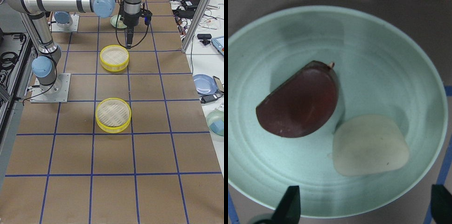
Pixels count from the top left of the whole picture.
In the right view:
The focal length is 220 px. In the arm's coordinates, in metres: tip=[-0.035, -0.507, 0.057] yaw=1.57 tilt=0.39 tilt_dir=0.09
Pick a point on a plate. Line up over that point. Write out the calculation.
Plate: pixel (383, 60)
Where the gripper would land: (361, 174)
Gap right in the image ≈ 0.019 m
Gap up in the image ≈ 0.083 m
Image right, in the arm's axes = (cos(yaw), sin(yaw)) = (cos(1.57), sin(1.57)) = (0.001, 1.000)
Image up, in the arm's axes = (-sin(yaw), cos(yaw)) = (-1.000, 0.001)
Move = gap right × image right + gap up × image up = 0.019 × (0.001, 1.000) + 0.083 × (-1.000, 0.001) = (-0.083, 0.019) m
Target = tip + move = (-0.035, -0.507) + (-0.083, 0.019) = (-0.118, -0.488) m
Distance to move = √((-0.083)² + 0.019²) = 0.085 m
Lined up to begin with (within 0.02 m)? 0.085 ≥ 0.02, so no
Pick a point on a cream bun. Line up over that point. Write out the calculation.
Cream bun: pixel (369, 145)
Where the gripper would land: (361, 174)
Gap right in the image ≈ 0.006 m
Gap up in the image ≈ 0.028 m
Image right, in the arm's axes = (cos(yaw), sin(yaw)) = (cos(1.57), sin(1.57)) = (0.001, 1.000)
Image up, in the arm's axes = (-sin(yaw), cos(yaw)) = (-1.000, 0.001)
Move = gap right × image right + gap up × image up = 0.006 × (0.001, 1.000) + 0.028 × (-1.000, 0.001) = (-0.028, 0.006) m
Target = tip + move = (-0.035, -0.507) + (-0.028, 0.006) = (-0.063, -0.501) m
Distance to move = √((-0.028)² + 0.006²) = 0.029 m
Lined up to begin with (within 0.02 m)? 0.029 ≥ 0.02, so no
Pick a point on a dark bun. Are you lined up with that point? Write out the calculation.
Dark bun: pixel (299, 107)
Where the gripper would land: (361, 174)
Gap right in the image ≈ -0.043 m
Gap up in the image ≈ 0.062 m
Image right, in the arm's axes = (cos(yaw), sin(yaw)) = (cos(1.57), sin(1.57)) = (0.001, 1.000)
Image up, in the arm's axes = (-sin(yaw), cos(yaw)) = (-1.000, 0.001)
Move = gap right × image right + gap up × image up = -0.043 × (0.001, 1.000) + 0.062 × (-1.000, 0.001) = (-0.062, -0.043) m
Target = tip + move = (-0.035, -0.507) + (-0.062, -0.043) = (-0.097, -0.550) m
Distance to move = √((-0.062)² + (-0.043)²) = 0.075 m
Lined up (within 0.02 m)? 0.075 ≥ 0.02, so no
